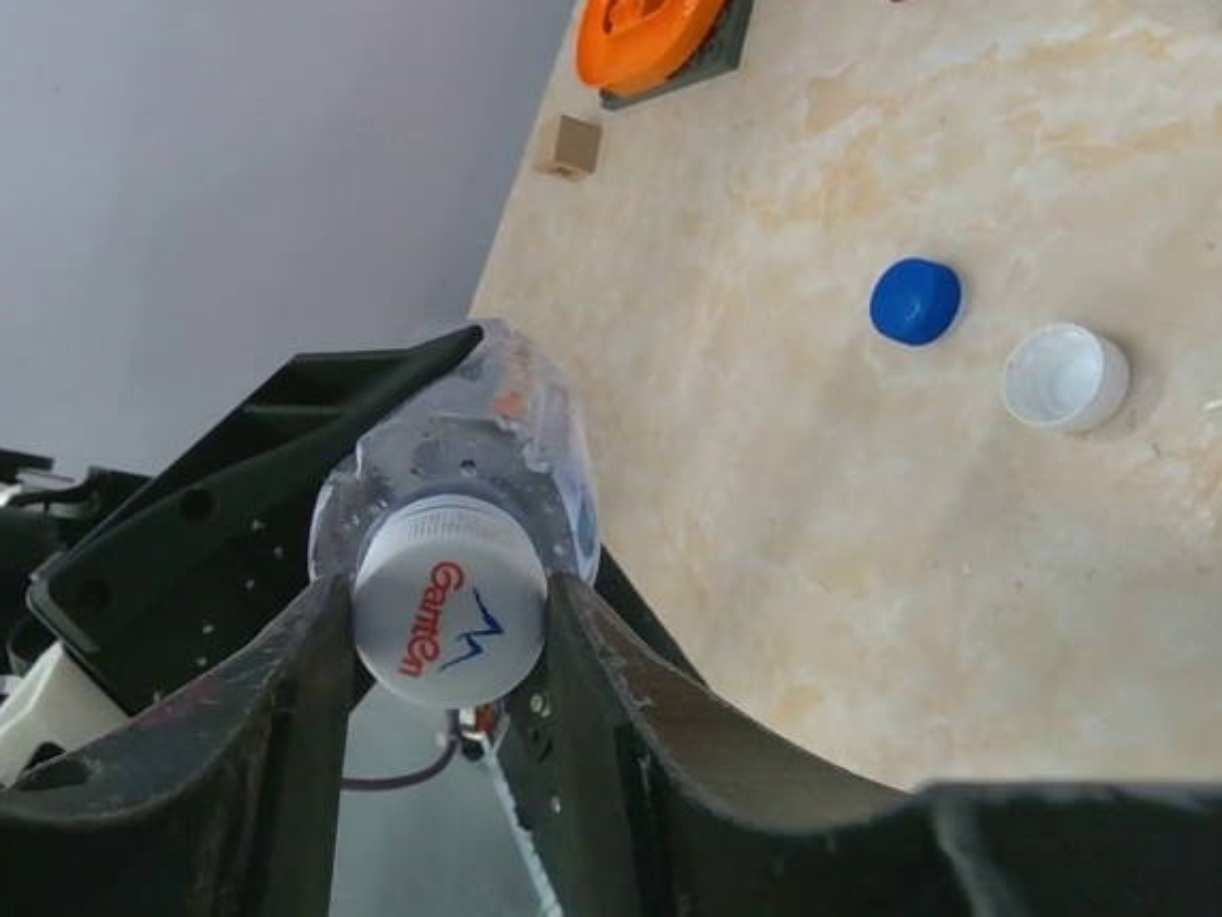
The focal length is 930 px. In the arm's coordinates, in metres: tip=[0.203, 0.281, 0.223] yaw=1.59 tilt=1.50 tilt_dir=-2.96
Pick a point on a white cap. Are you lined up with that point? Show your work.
White cap: at (447, 625)
Spot straight below the gripper: (1205, 734)
Offset right in the image ≈ 0.000 m
Offset up in the image ≈ -0.006 m (measured in the arm's xy plane; from this camera angle, the point appears above the landing spot)
Image right, in the arm's axes = (cos(yaw), sin(yaw)) = (cos(1.59), sin(1.59)) = (-0.019, 1.000)
Image up, in the arm's axes = (-sin(yaw), cos(yaw)) = (-1.000, -0.019)
Move = offset right * image right + offset up * image up = 0.000 * (-0.019, 1.000) + (-0.006) * (-1.000, -0.019) = (0.006, 0.000) m
Goal = tip + move = (0.203, 0.281) + (0.006, 0.000) = (0.209, 0.281) m
Length of the move = sqrt(0.006^2 + 0.000^2) = 0.006 m
Lined up (within 0.02 m)? 0.006 < 0.02, so yes
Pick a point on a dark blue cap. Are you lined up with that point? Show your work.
Dark blue cap: at (915, 300)
Spot straight below the gripper: (1205, 734)
Offset right in the image ≈ -0.028 m
Offset up in the image ≈ 0.156 m
Image right, in the arm's axes = (cos(yaw), sin(yaw)) = (cos(1.59), sin(1.59)) = (-0.019, 1.000)
Image up, in the arm's axes = (-sin(yaw), cos(yaw)) = (-1.000, -0.019)
Move = offset right * image right + offset up * image up = -0.028 * (-0.019, 1.000) + 0.156 * (-1.000, -0.019) = (-0.155, -0.031) m
Goal = tip + move = (0.203, 0.281) + (-0.155, -0.031) = (0.048, 0.250) m
Length of the move = sqrt((-0.155)^2 + (-0.031)^2) = 0.158 m
Lined up (within 0.02 m)? 0.158 >= 0.02, so no
